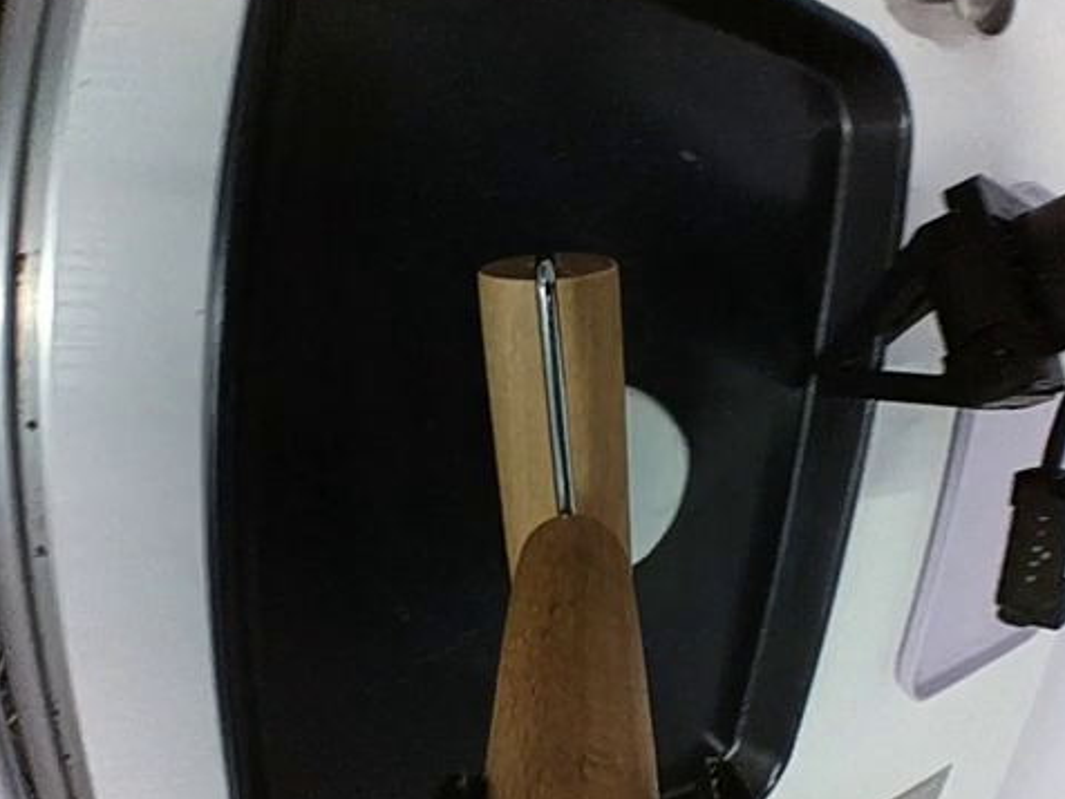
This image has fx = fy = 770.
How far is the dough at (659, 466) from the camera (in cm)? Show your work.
True size ≈ 5.1 cm
Endpoints: (657, 400), (662, 539)
Apparent size = √((662 - 657)² + (539 - 400)²) = 139 px
Distance from the camera = focal length × true size / apparent size = 770 × 5.1 / 139 = 28.3 cm
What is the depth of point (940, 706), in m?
0.467
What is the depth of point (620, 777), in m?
0.086
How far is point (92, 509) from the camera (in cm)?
16.9
